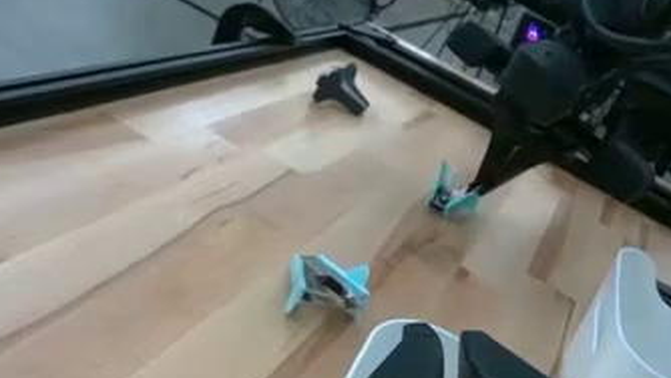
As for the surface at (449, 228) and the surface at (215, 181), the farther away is the surface at (449, 228).
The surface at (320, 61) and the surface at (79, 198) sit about 407 millimeters from each other.
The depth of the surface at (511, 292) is 444 millimeters.
